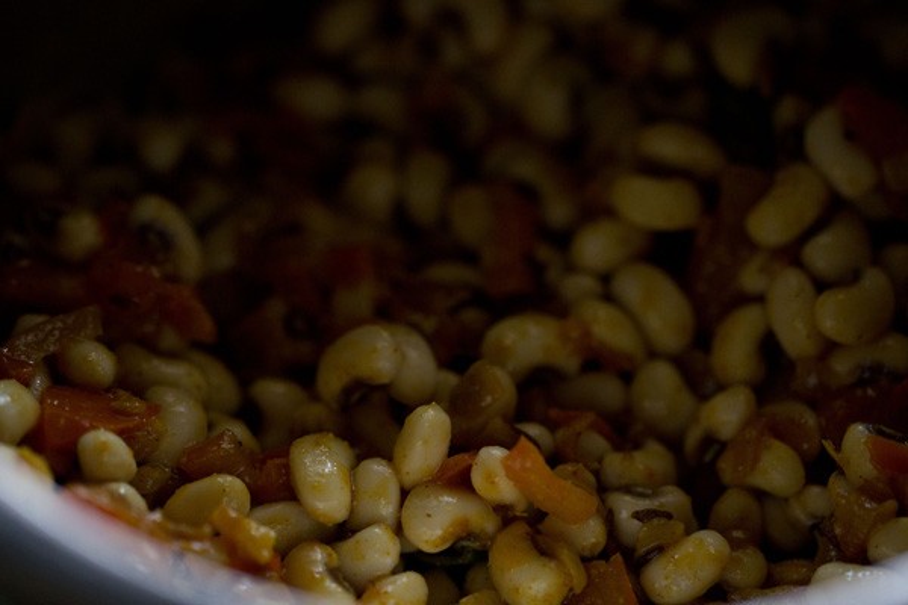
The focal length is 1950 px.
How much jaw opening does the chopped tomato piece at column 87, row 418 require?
0.009 metres

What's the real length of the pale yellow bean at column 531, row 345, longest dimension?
0.012 metres

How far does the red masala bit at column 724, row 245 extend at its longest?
0.021 metres

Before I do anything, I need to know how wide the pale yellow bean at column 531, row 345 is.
0.008 metres

